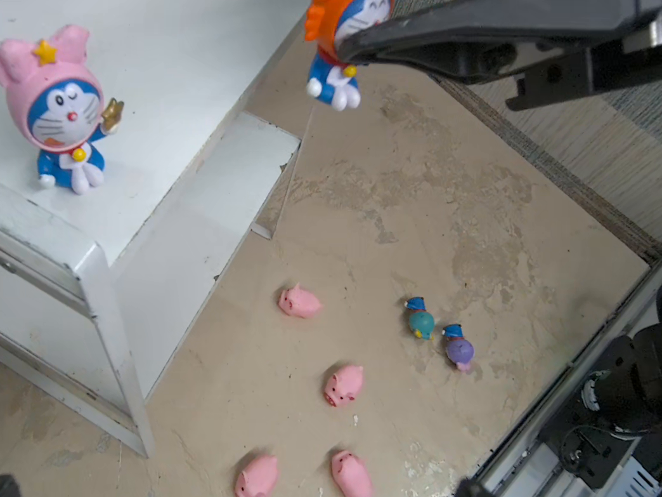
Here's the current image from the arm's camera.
How far does the pink-hooded figurine at column 59, row 109 lie from the point of view of this shot? Say it as you would aloud.
Twelve centimetres.
Depth estimate for the orange-hooded figurine at column 349, row 16, please. Say it as you would aloud.
Fifteen centimetres.
For this image, determine the depth of the point at column 553, row 197. Say it as you would aloud.
Seventy-six centimetres.
What depth does the camera see the point at column 335, row 325 at? Say it as you would aloud.
Fifty-three centimetres.
Is distance camera to the point at column 343, row 154 smaller than 200 centimetres?
Yes.
